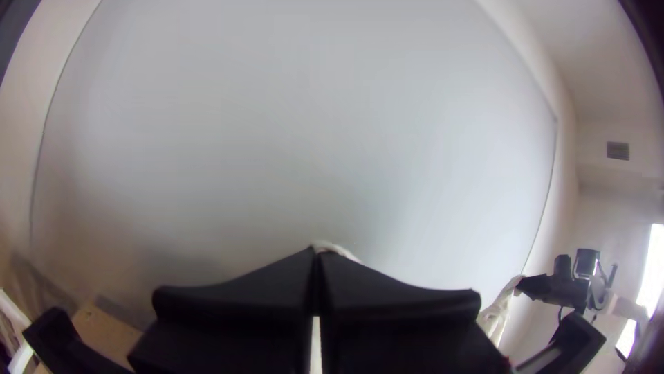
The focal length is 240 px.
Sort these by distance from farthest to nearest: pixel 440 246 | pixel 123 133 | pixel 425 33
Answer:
1. pixel 440 246
2. pixel 425 33
3. pixel 123 133

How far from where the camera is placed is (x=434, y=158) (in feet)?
1.581

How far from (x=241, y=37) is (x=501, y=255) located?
934mm

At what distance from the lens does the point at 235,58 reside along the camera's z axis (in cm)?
38.4

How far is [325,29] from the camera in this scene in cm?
39.6

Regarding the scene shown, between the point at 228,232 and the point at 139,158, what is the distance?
0.769 ft

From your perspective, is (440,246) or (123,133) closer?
(123,133)

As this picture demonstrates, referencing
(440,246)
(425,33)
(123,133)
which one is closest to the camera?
(123,133)

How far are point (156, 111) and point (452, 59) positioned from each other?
66.4 centimetres

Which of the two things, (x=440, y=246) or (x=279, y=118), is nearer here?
(x=279, y=118)

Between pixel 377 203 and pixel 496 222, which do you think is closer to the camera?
pixel 377 203

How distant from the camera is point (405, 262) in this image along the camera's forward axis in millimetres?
514

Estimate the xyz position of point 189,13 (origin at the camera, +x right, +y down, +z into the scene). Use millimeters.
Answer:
(-265, -374, 344)

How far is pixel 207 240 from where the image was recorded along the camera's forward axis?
42.2 cm

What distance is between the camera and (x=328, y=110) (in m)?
0.429

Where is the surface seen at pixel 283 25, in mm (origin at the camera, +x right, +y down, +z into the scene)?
(-63, -328, 385)

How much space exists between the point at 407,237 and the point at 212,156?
1.438 ft

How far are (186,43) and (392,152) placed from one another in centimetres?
47.6

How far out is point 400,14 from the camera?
405 mm

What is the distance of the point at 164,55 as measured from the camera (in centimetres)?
35.0

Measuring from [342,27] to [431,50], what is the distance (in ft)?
0.712

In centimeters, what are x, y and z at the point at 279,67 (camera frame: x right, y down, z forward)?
(-6.7, -23.3, 40.2)

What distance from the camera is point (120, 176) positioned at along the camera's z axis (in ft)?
1.181
